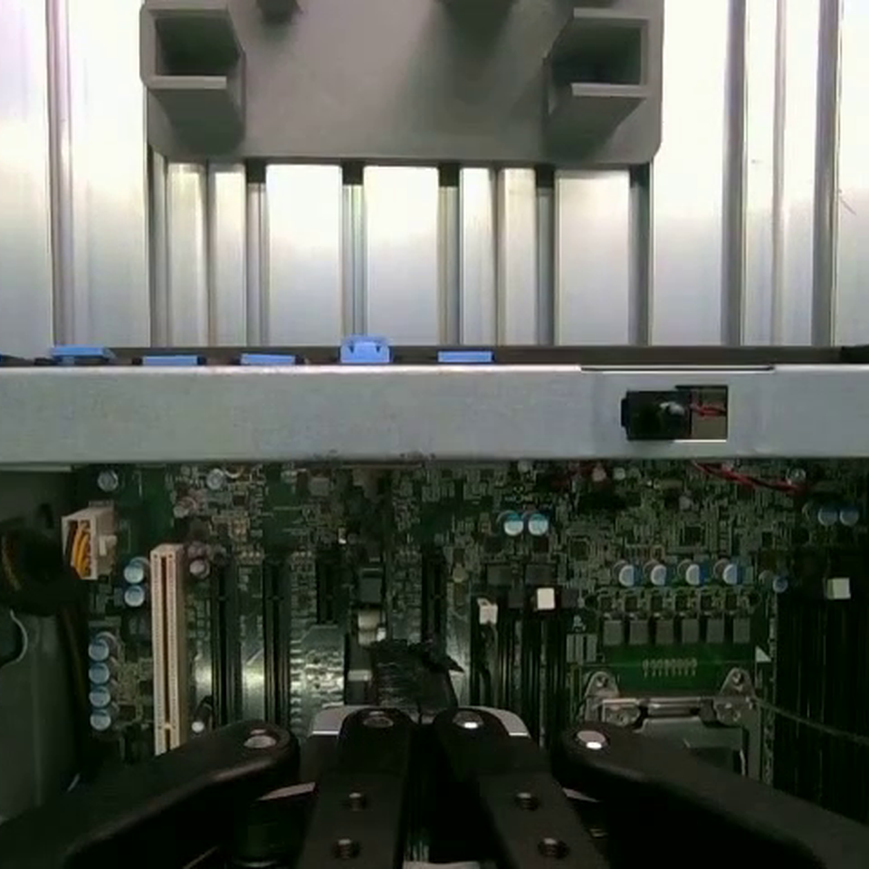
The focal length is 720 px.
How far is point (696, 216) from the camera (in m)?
0.298
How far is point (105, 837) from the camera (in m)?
0.079
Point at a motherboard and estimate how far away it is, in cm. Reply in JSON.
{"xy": [569, 589], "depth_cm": 28.1}
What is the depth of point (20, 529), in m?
0.231
